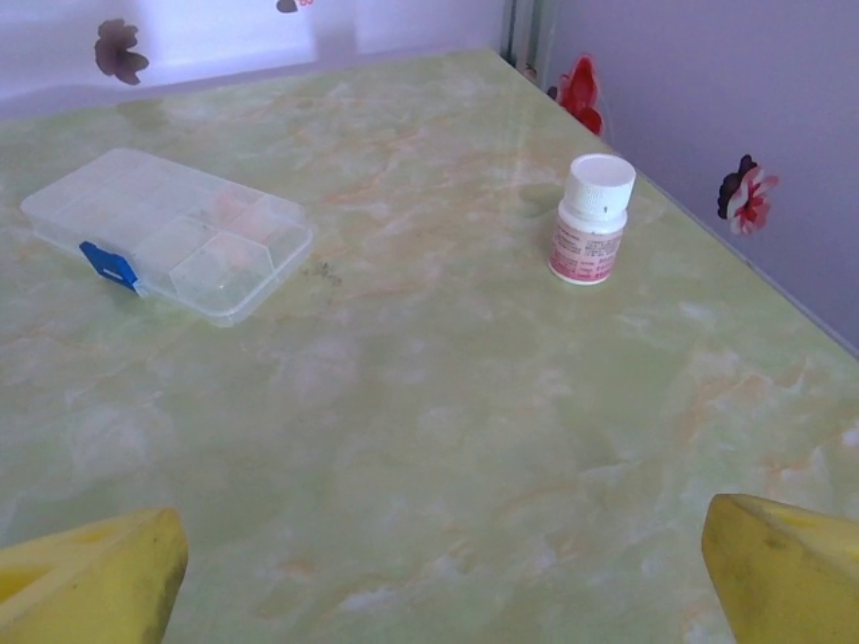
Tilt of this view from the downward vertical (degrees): 42 deg
